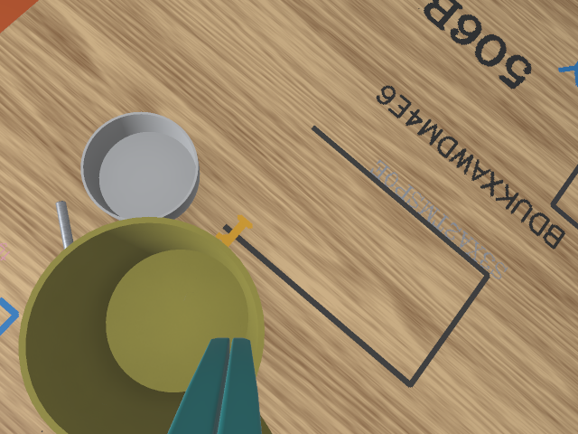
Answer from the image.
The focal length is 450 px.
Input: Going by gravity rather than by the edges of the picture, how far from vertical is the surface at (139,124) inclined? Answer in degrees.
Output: 3
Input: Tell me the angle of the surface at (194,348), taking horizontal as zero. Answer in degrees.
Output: 0
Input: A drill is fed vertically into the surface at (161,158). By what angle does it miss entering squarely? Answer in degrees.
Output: 0
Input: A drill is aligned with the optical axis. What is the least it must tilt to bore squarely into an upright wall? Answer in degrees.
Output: 78
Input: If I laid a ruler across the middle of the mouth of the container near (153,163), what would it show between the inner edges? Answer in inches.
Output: 2
